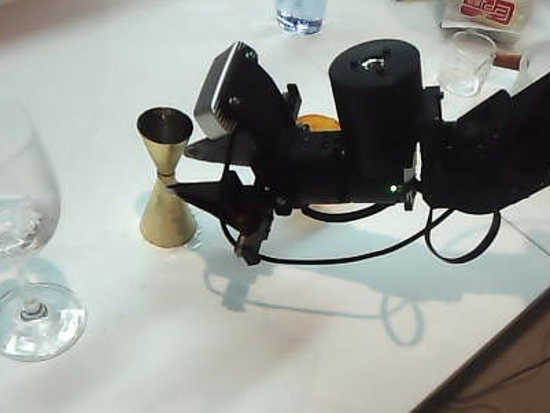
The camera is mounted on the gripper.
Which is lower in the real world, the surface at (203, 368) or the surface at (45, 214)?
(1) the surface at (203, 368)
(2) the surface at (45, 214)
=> (1)
